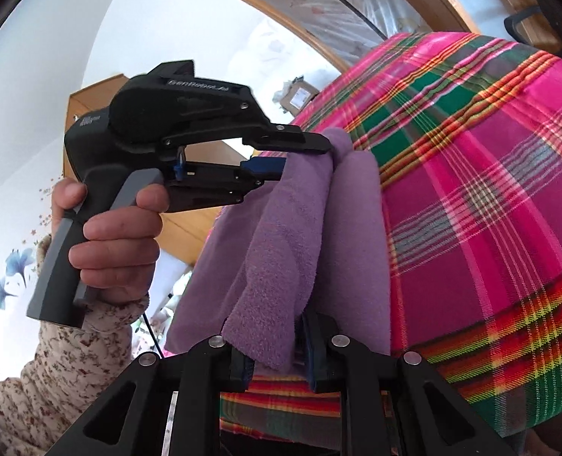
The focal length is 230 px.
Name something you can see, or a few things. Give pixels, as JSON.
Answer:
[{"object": "plaid cover", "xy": [490, 202]}]

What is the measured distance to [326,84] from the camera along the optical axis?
126.9 centimetres

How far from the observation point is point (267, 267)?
0.326 feet

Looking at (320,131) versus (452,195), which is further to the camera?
(320,131)

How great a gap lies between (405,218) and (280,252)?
8.0 centimetres

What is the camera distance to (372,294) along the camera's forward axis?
0.100 m

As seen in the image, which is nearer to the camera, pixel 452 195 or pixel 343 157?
pixel 452 195

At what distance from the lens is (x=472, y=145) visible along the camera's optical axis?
0.103m

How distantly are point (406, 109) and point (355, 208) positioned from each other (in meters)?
0.149

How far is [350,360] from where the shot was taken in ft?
0.221

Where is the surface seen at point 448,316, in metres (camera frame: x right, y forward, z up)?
(0.070, 0.075, -0.037)

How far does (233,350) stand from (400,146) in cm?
18.7

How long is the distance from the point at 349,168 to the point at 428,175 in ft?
0.183

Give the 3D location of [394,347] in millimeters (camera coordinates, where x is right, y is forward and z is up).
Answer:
(51, 88, -54)

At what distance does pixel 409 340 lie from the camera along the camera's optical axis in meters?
0.083

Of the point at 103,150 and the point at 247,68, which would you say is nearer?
the point at 103,150

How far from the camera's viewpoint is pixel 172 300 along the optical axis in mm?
1396

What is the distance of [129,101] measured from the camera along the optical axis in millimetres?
89
